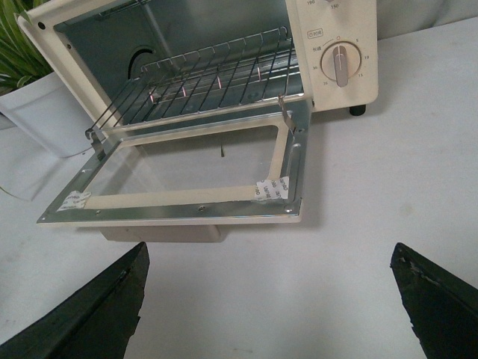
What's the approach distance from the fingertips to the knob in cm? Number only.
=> 21.0
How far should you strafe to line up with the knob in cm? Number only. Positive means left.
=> -8.2
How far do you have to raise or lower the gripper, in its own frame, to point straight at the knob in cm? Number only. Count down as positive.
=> -3.1
